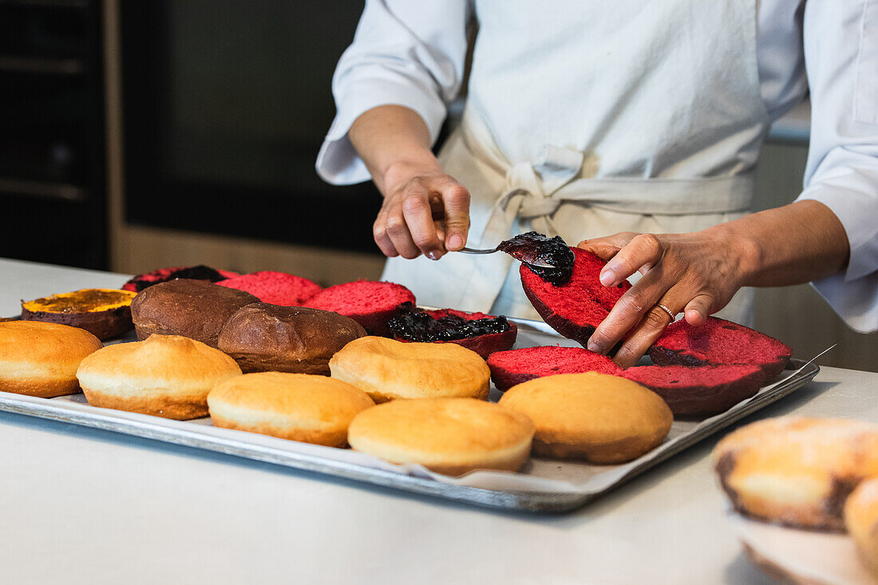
How far back is the apron knot at (541, 181) relative to the round bun at (444, 435), as seen by the camera?
A: 43.4 cm
B: 27.4 cm
Answer: A
Depth to the metal spoon, please.
A: 182.4 cm
B: 86.2 cm
C: 40.7 cm
D: 386.2 cm
Answer: B
What is the range offset of the point at (850, 246) behind the chocolate glazed bun at (286, 338)?
A: 7.4 cm
B: 11.4 cm
C: 17.4 cm
D: 4.8 cm
Answer: C
What depth would a depth sensor at the camera report for the point at (868, 108)?
A: 54.2 cm
B: 95.1 cm
Answer: B
